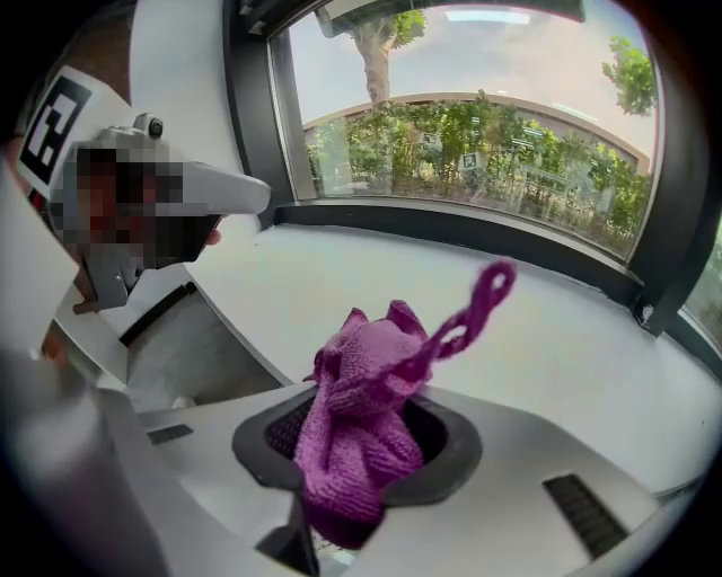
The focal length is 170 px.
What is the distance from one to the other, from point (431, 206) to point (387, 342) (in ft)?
0.888

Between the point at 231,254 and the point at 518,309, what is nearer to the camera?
the point at 518,309

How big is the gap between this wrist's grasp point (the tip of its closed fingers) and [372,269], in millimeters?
159

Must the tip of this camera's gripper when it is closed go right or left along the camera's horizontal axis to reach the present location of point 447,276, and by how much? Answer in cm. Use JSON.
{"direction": "right", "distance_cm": 11.7}

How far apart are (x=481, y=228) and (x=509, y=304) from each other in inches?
5.24

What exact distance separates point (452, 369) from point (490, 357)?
3.6cm

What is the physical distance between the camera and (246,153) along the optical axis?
0.317 metres

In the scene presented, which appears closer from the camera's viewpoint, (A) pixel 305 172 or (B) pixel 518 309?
(B) pixel 518 309

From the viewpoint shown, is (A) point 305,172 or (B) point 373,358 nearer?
(B) point 373,358

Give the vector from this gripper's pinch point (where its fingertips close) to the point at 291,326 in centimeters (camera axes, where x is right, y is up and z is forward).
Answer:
(-7.1, 1.5, 7.3)

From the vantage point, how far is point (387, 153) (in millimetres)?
307

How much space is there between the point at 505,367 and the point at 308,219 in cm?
47.4

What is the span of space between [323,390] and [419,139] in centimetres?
41.4

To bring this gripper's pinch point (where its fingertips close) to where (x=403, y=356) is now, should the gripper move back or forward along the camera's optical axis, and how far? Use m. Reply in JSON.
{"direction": "back", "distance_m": 0.027}

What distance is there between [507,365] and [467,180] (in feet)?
1.047

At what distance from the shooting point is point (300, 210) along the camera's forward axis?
412 millimetres

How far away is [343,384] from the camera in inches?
2.82

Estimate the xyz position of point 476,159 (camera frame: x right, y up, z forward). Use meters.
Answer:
(0.207, 0.240, 0.227)

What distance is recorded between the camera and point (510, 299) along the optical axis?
16.1 centimetres

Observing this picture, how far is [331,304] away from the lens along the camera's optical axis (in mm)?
199

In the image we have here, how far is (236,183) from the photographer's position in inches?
3.05

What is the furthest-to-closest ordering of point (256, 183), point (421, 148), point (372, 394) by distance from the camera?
point (421, 148) → point (256, 183) → point (372, 394)

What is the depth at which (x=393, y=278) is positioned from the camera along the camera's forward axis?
0.218m

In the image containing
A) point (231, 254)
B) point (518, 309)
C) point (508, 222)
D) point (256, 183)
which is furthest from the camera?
point (231, 254)

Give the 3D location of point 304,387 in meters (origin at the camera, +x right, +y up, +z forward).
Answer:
(-0.032, -0.052, 0.084)

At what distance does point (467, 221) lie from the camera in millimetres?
231

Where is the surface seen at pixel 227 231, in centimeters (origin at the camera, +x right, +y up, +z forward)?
(-37.5, 17.0, 38.9)
